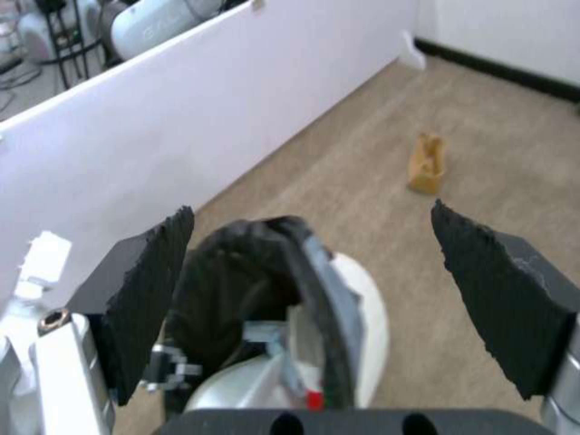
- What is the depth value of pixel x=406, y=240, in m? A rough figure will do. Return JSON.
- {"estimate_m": 0.84}
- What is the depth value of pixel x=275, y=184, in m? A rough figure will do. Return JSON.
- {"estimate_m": 1.05}
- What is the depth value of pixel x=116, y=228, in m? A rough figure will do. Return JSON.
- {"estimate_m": 0.84}
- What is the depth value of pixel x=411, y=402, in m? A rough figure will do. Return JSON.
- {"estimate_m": 0.61}
